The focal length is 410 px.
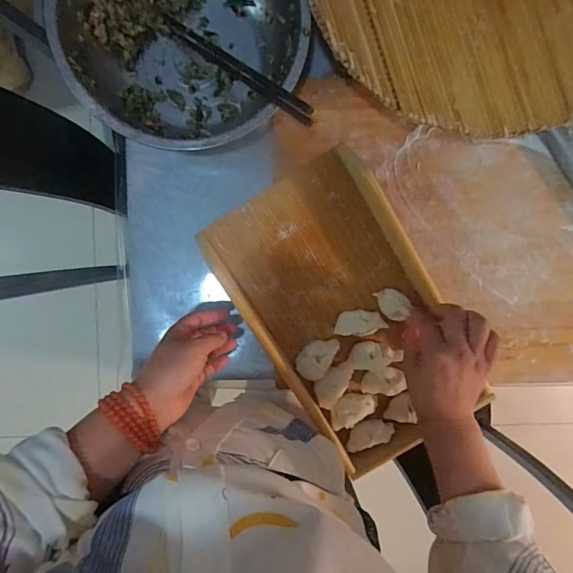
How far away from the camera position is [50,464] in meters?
0.287

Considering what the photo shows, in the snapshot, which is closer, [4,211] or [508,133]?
[508,133]

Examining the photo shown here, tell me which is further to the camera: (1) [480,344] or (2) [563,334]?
(2) [563,334]

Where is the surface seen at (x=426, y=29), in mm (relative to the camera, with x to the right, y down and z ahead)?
(143, -261, 415)

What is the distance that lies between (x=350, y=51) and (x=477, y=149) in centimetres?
21.0

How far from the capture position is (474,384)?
1.362ft

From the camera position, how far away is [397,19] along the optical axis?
412mm

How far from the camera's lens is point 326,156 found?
46.2cm

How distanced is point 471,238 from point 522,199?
0.080 meters

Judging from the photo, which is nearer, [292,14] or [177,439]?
[177,439]

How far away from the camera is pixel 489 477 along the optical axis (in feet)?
1.275

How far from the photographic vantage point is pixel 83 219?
0.596 m

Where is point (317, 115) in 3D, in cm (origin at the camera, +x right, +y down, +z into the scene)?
(3.7, -20.7, 49.1)

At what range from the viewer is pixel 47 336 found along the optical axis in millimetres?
1986

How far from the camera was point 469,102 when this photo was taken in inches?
16.48

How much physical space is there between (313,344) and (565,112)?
0.362 metres

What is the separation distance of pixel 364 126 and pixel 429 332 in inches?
10.14

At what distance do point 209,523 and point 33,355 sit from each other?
2.040 metres

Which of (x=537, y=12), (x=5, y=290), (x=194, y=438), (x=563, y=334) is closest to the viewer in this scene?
(x=194, y=438)

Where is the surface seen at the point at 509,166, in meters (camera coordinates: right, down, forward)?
(0.277, -0.149, 0.509)

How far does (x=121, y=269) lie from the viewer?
52.6 centimetres

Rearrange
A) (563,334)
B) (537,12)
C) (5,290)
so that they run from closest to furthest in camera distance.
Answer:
(537,12), (5,290), (563,334)

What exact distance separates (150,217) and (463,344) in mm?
384
